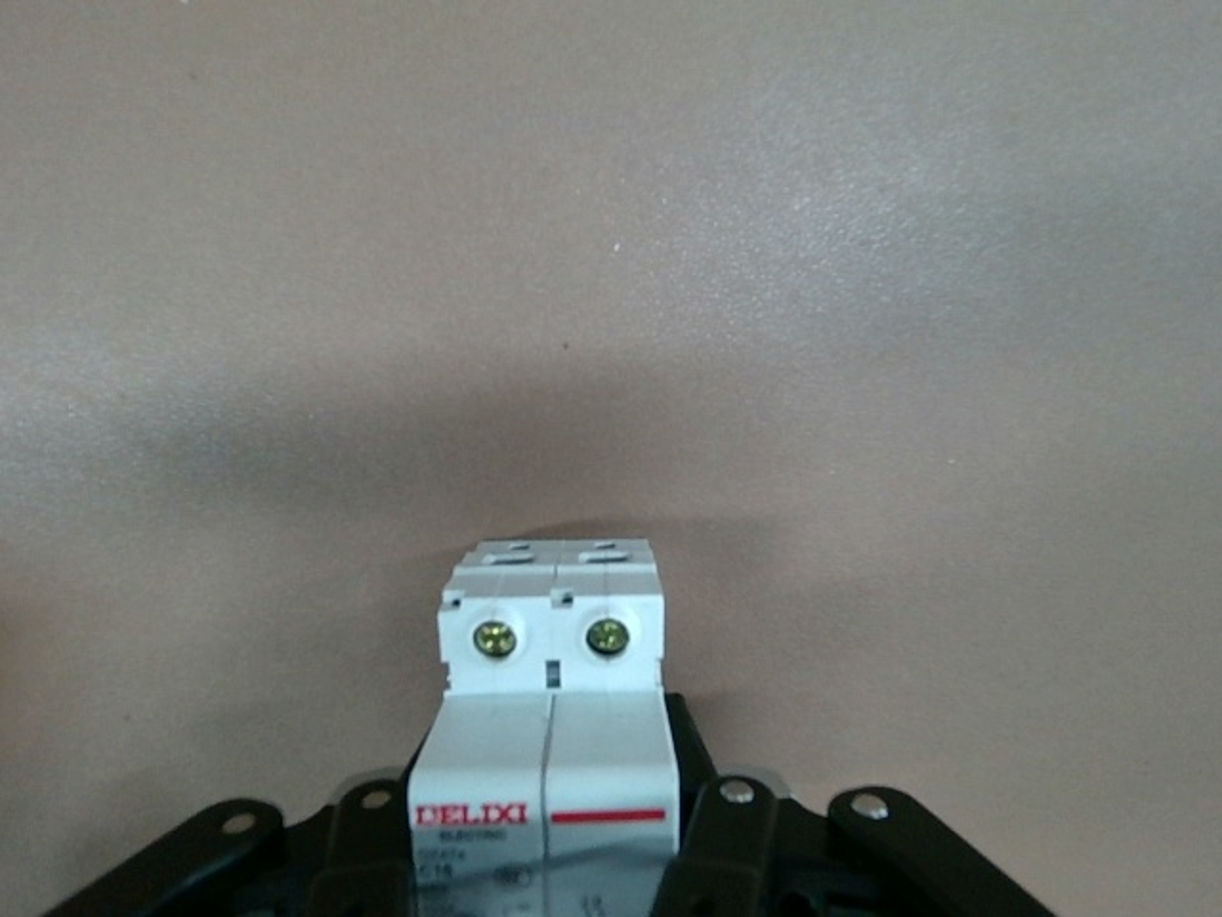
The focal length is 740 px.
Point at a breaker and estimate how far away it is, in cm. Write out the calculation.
Pixel: (545, 774)
Edge pixels: (434, 727), (669, 727)
Size in the image = 669 - 434 = 235 px
Real size ~ 3.6 cm
Depth = focal length * real size / size in the image = 740 * 3.6 / 235 = 11.3 cm
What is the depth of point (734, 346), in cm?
15.4
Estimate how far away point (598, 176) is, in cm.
14.8
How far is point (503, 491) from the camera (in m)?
0.158
